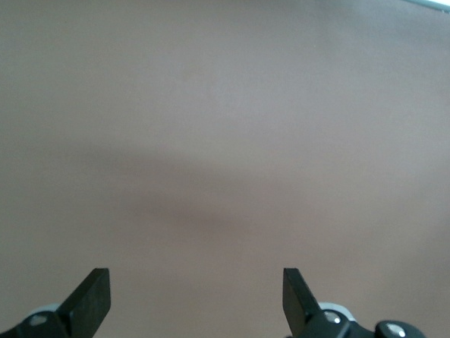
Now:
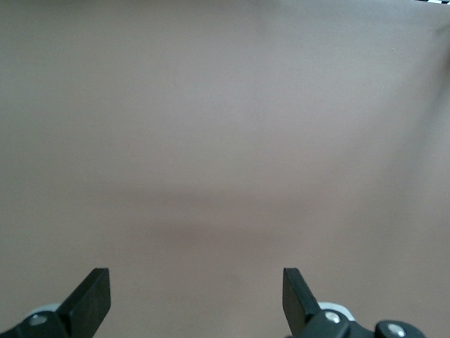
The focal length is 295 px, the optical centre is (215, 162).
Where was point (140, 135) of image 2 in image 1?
[155, 154]
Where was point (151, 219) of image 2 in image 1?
[157, 257]
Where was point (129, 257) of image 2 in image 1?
[124, 300]
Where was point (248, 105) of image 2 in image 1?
[294, 134]
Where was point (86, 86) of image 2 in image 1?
[93, 83]
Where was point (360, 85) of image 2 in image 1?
[429, 125]
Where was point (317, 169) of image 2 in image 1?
[363, 219]
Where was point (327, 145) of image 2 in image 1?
[379, 192]
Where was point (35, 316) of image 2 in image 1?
on the gripper
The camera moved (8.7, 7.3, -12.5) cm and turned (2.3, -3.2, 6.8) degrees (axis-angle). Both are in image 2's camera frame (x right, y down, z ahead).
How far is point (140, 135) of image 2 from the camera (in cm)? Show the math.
Same point in image 1: (155, 154)
Lens distortion: small
Corrected for the turn = (155, 154) rotated by (-2.3, 3.2, -6.8) degrees = (172, 172)
Shift in y = 172 - 135 = 37 px
Pixels from centre = 172 - 162 = 10 px
Depth = (focal length * move down - pixels from centre * move ahead) / shift = (295 * 7.3 - 10 * (-12.5)) / 37 = (2153.5 - (-125)) / 37 = 2278.5 / 37 = 61.6 cm
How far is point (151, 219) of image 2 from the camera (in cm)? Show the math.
Same point in image 1: (157, 257)
Lens distortion: small
Corrected for the turn = (157, 257) rotated by (-2.3, 3.2, -6.8) degrees = (186, 275)
Shift in y = 275 - 219 = 56 px
Pixels from centre = 275 - 162 = 113 px
Depth = (focal length * move down - pixels from centre * move ahead) / shift = (295 * 7.3 - 113 * (-12.5)) / 56 = (2153.5 - (-1412.5)) / 56 = 3566 / 56 = 63.7 cm
